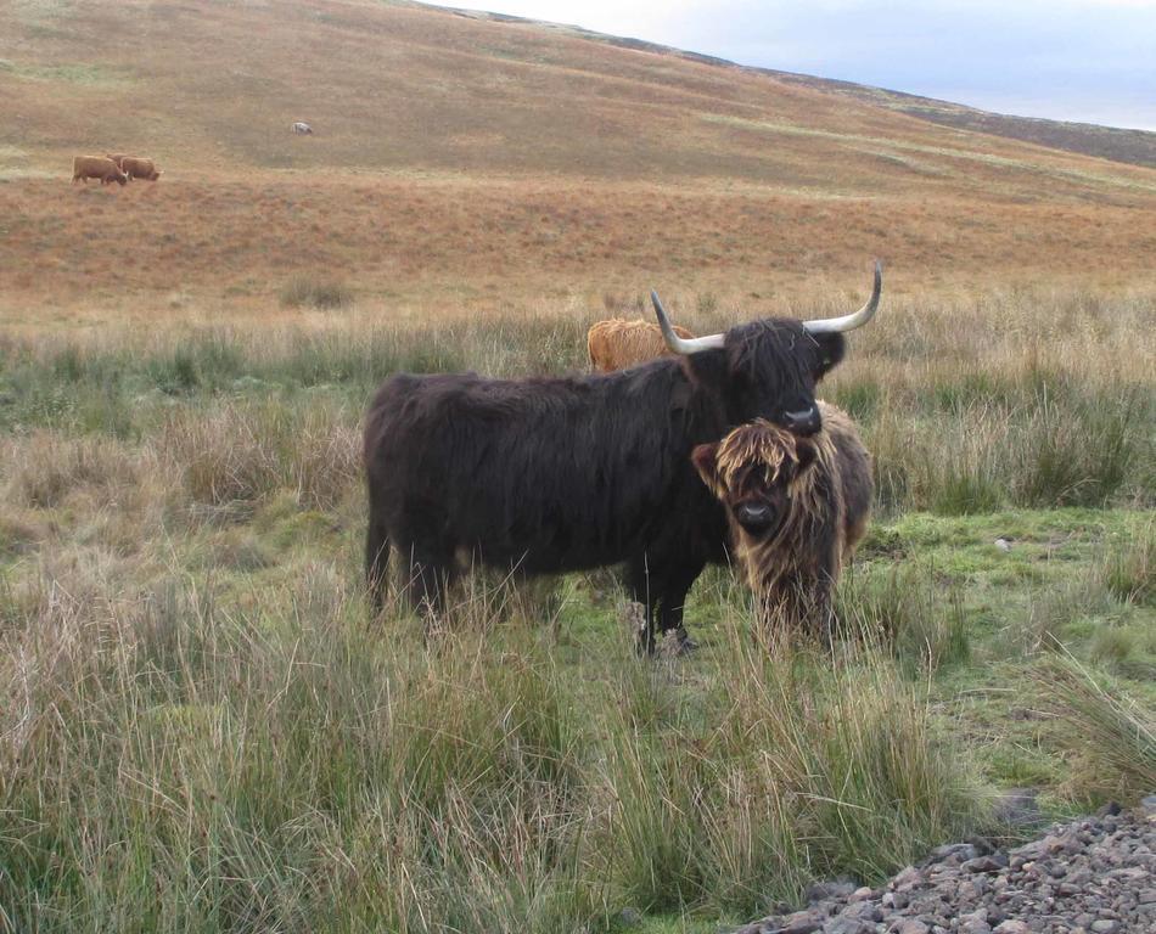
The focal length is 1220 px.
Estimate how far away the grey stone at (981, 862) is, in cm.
314.1
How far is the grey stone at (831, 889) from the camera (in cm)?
322.7
